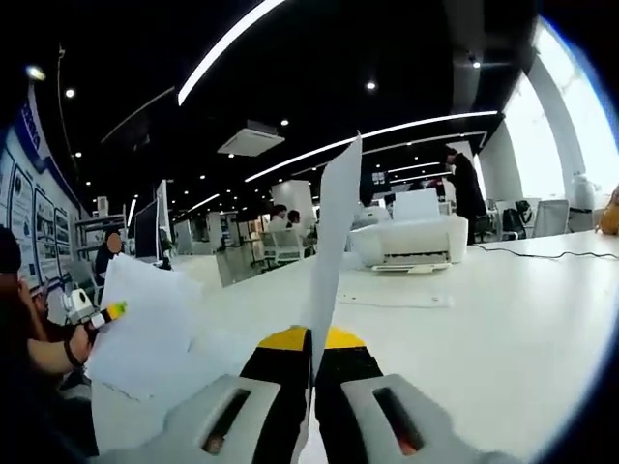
(1) What is the distance between the surface at (260, 213) and the surface at (231, 265), measured point to point?
Solution: 1.59 m
(2) Report the depth value at the surface at (264, 321).
Solution: 0.42 m
(3) How far away does the surface at (456, 117) sit from the point where this was shot?
Solution: 2.73 m
(4) Depth estimate for the surface at (260, 213), please.
Solution: 5.27 m
(5) How far from the camera would you say the surface at (231, 265) is?
Solution: 5.08 m
(6) Find the distance between the surface at (241, 265) and the camera.
Solution: 5.16 m
(7) How do the surface at (349, 298) and the surface at (384, 260) compare, which is closer to the camera?
Solution: the surface at (349, 298)
